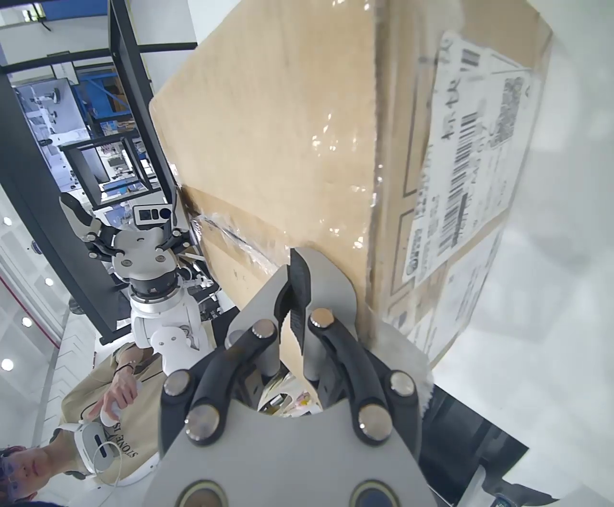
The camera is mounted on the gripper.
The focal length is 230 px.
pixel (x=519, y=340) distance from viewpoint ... 191 mm
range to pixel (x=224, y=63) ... 100 mm
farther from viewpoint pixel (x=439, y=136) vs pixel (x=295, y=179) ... pixel (x=295, y=179)
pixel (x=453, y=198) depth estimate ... 98 mm
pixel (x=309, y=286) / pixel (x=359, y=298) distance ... 21 mm
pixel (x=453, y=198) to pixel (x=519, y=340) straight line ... 185 mm
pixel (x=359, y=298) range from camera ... 93 mm
